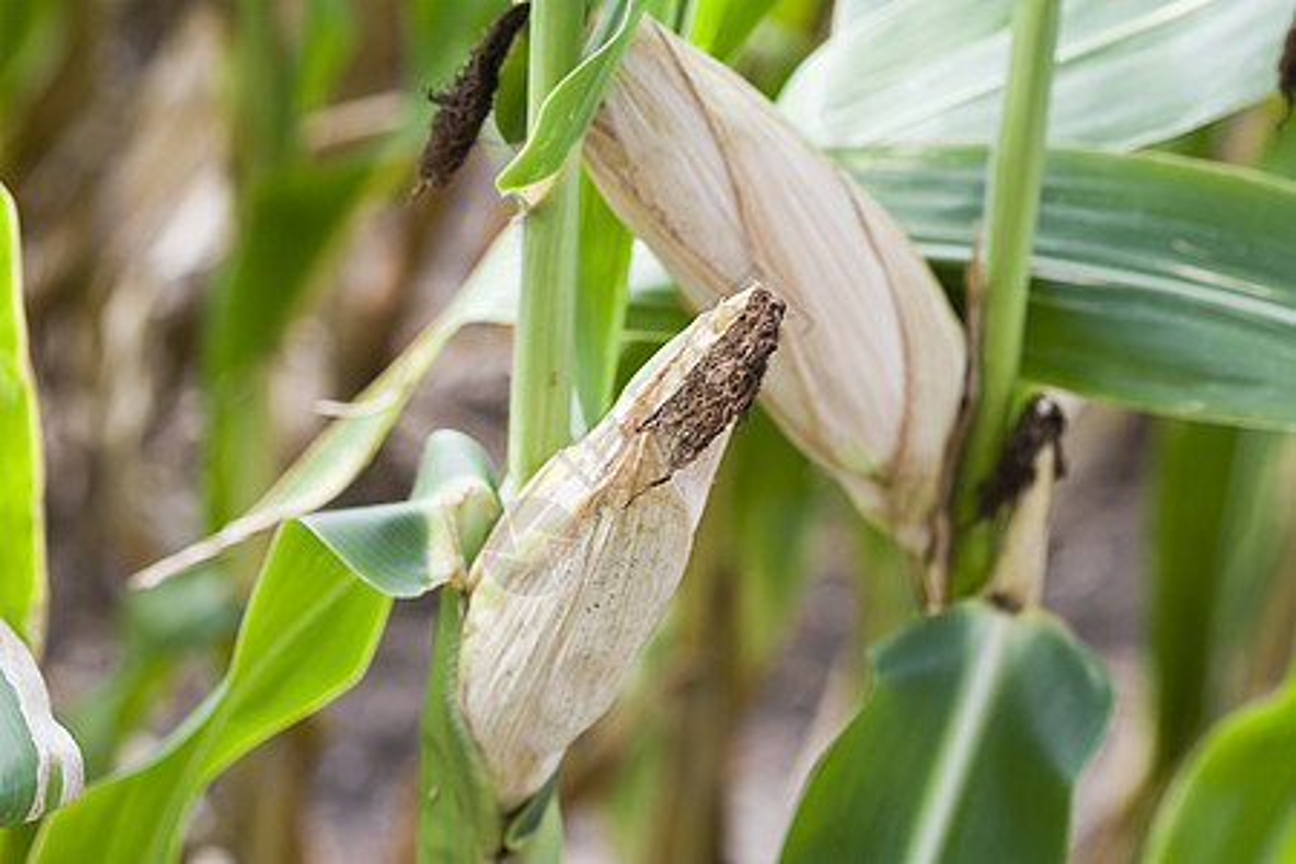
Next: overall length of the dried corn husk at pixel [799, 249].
About 21.7 cm, I think.
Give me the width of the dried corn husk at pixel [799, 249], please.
The dried corn husk at pixel [799, 249]: about 7.9 cm.
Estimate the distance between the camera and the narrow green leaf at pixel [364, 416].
Roughly 96.1 cm from the viewpoint.
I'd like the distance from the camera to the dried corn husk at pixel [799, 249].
Approximately 88.7 cm.
